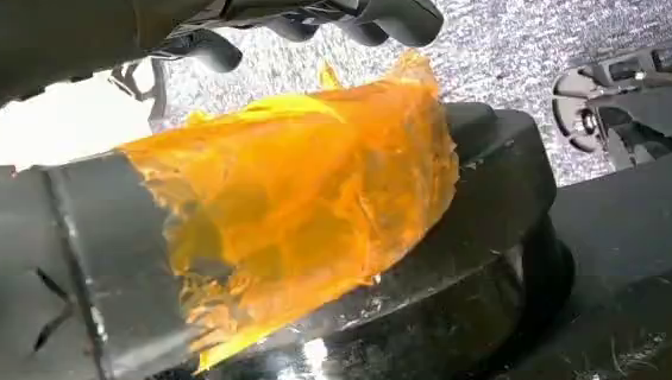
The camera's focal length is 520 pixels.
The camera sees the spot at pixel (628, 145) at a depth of 28cm.
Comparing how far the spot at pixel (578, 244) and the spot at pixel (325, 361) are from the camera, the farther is the spot at pixel (578, 244).
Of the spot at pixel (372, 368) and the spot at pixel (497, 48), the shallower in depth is the spot at pixel (372, 368).
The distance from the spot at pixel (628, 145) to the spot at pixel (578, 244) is 20cm.
